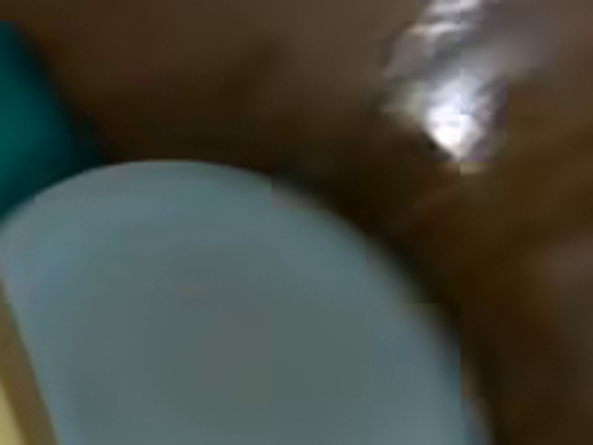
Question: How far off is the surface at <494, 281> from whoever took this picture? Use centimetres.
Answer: 30.2 cm

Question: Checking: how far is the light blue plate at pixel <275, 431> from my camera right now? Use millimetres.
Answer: 316 mm

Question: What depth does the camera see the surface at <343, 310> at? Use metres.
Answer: 0.311 m

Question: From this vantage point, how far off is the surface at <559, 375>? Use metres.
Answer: 0.299 m

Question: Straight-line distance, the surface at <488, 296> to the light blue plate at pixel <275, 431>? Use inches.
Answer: 3.1 in

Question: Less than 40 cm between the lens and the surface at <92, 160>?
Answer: yes

